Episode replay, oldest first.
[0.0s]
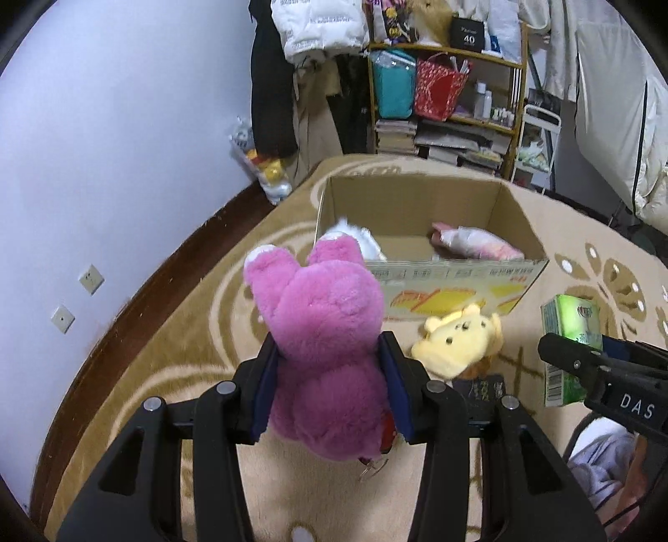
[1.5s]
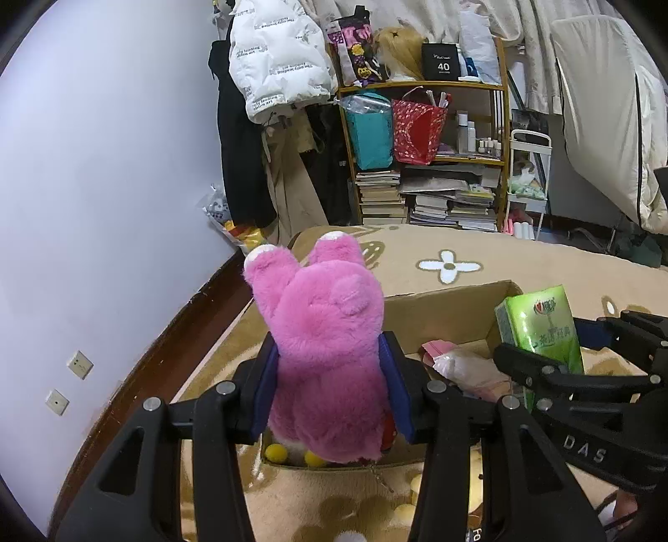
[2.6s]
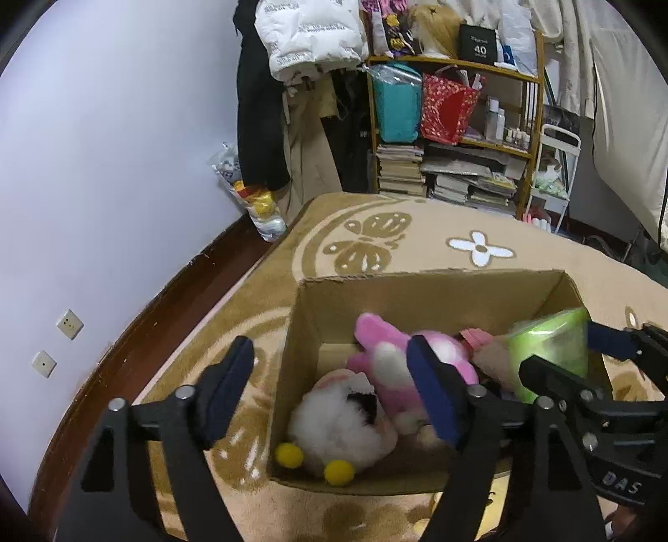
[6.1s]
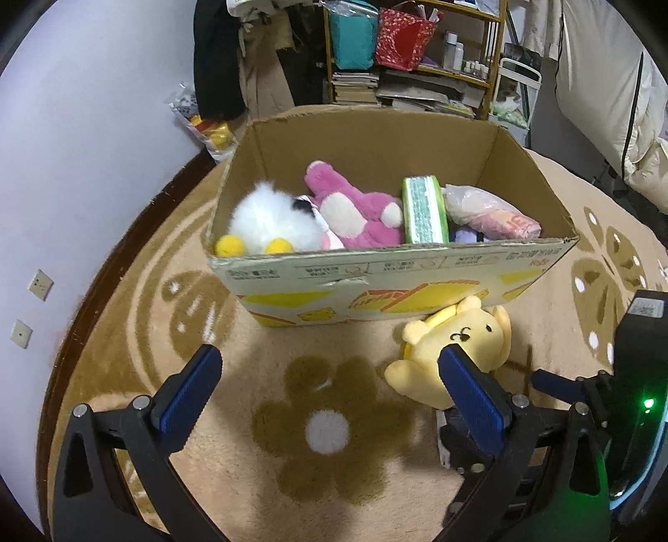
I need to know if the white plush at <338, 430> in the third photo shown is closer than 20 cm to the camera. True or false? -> True
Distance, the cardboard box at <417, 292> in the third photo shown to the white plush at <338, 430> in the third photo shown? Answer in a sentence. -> I'd say 12 cm.
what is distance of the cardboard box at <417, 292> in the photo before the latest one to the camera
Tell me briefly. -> About 19 cm from the camera.
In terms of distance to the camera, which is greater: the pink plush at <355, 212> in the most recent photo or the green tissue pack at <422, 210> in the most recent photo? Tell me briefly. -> Farther: the pink plush
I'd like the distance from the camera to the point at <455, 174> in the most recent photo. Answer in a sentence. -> I'd say 24 cm.
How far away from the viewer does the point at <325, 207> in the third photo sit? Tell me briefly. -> 54 cm or so.
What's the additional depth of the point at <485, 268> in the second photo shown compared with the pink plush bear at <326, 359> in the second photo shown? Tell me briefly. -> By about 29 cm.
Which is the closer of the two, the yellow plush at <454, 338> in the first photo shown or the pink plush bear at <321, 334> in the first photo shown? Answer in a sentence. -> The pink plush bear is closest.
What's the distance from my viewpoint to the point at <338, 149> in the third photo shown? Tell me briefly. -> Approximately 100 cm.
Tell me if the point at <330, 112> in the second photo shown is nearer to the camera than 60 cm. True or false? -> False
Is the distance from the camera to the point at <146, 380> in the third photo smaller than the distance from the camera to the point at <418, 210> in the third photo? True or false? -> False
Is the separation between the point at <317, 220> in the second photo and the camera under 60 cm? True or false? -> False
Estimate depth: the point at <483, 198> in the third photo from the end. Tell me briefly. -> About 96 cm from the camera.
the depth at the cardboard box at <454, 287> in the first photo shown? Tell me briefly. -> Somewhere near 23 cm.
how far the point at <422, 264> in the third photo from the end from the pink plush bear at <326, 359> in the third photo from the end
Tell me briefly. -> Close to 38 cm.
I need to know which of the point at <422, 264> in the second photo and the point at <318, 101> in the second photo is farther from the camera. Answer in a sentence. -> I think the point at <318, 101> in the second photo.
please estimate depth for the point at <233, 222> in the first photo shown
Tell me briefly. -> 124 cm, roughly.
